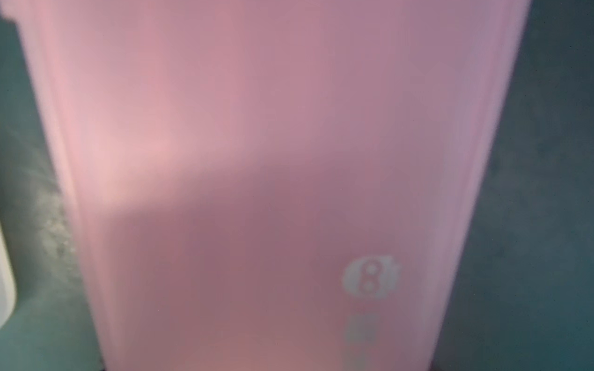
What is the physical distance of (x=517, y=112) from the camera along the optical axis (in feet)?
0.265

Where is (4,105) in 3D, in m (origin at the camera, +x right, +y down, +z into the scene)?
(-0.062, -0.016, 0.060)

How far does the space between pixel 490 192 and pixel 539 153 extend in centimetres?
1.3

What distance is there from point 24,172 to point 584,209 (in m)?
0.138

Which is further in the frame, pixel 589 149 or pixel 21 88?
pixel 589 149

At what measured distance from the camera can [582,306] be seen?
102mm

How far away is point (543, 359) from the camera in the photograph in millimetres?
107

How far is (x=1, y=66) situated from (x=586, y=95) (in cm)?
12.7

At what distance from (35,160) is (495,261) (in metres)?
0.118

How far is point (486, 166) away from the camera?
0.083m

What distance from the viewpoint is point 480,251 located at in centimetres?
9.0

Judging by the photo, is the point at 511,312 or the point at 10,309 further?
the point at 511,312

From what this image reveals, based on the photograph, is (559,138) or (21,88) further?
(559,138)

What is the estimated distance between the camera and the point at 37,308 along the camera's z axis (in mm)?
74

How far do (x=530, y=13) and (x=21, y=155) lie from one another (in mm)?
113

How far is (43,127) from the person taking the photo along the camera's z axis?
6.3 cm

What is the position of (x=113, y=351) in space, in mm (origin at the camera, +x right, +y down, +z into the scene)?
(-43, 36, 66)

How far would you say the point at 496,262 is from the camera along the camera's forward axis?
0.303 ft

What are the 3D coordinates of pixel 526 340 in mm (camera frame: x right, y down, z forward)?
(70, 45, 103)

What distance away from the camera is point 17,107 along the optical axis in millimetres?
61

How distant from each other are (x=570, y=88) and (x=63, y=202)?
0.117m
